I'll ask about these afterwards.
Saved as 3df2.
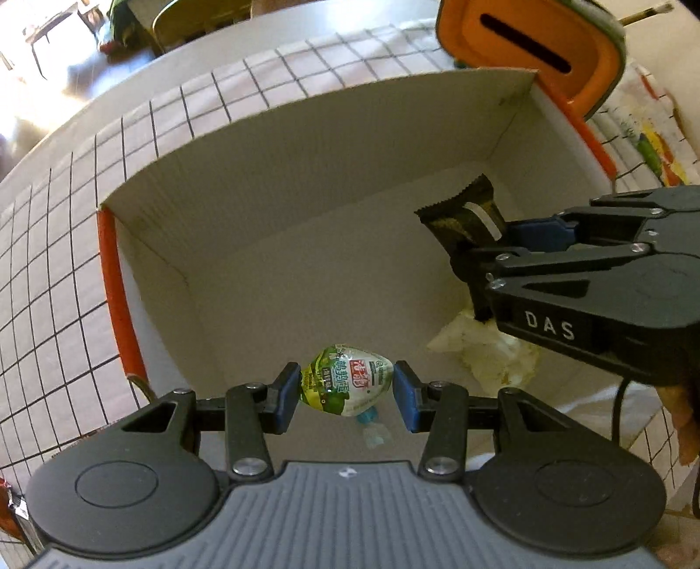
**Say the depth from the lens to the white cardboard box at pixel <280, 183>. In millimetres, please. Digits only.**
181

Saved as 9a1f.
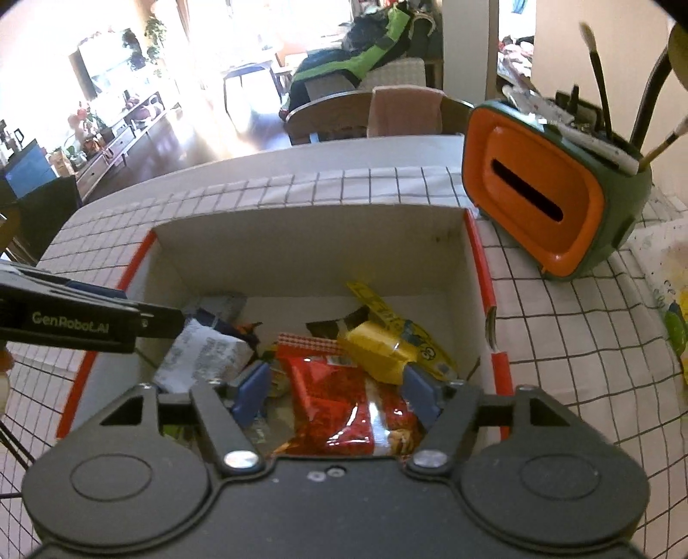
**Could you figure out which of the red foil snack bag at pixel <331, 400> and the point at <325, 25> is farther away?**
point at <325, 25>

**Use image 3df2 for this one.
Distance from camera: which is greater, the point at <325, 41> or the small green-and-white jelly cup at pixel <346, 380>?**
point at <325, 41>

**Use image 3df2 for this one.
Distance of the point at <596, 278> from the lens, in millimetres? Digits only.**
77

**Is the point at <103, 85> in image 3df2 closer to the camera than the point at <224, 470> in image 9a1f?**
no

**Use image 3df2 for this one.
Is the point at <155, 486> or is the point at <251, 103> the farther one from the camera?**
point at <251, 103>

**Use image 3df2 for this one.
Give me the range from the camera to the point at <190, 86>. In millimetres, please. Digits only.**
275

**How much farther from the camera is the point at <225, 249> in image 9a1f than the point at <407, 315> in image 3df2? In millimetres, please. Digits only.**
58

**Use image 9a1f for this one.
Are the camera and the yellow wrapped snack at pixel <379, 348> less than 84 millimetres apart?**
no

